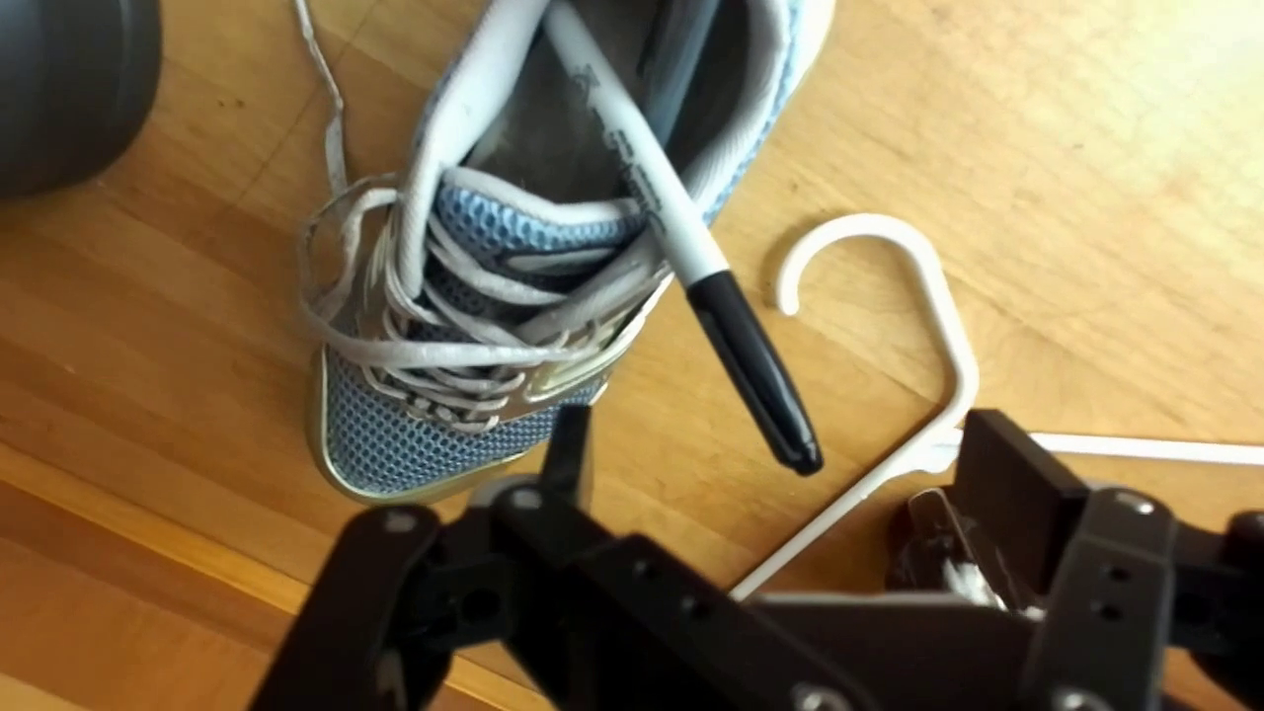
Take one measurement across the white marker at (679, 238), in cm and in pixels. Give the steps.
True size ≈ 1.2 cm
Edges: (661, 249), (705, 225)
Size in pixels = √((705 − 661)² + (249 − 225)²) = 50 px
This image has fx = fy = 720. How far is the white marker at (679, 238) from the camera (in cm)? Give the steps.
Distance = focal length × true size ÷ size in pixels = 720 × 1.2 ÷ 50 = 17.3 cm
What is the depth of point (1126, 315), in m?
0.276
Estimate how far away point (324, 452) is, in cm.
27.3
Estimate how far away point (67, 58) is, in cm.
23.3
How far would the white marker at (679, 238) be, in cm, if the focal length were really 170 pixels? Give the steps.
Distance = focal length × true size ÷ size in pixels = 170 × 1.2 ÷ 50 = 4.1 cm
